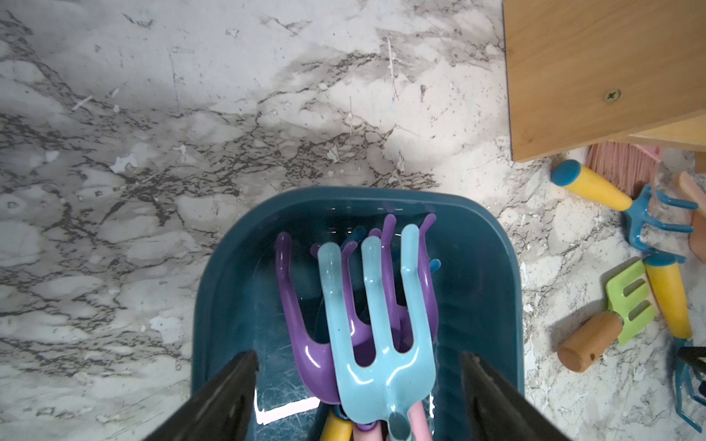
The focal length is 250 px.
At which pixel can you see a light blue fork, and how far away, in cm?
(376,343), 12.7 cm

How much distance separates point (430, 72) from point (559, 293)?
0.24m

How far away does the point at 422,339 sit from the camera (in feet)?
0.43

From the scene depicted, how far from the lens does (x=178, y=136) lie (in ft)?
0.48

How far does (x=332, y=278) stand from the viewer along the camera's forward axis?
0.12m

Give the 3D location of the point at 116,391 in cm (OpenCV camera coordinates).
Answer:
(-12.9, 8.4, 13.3)

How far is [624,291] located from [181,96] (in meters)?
0.46

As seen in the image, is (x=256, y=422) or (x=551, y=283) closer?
(x=256, y=422)

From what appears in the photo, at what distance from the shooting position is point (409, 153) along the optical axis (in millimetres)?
199

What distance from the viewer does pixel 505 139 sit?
234mm

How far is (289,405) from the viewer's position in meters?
0.16

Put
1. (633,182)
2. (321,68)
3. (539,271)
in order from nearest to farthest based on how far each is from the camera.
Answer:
1. (321,68)
2. (539,271)
3. (633,182)

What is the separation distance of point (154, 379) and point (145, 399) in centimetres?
1.0

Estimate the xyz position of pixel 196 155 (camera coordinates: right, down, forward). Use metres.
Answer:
(-0.097, -0.039, 0.150)

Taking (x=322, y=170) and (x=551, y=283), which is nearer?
(x=322, y=170)

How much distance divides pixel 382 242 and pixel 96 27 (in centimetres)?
19.3

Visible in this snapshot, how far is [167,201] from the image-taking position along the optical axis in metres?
0.14

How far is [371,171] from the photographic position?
18.8 centimetres
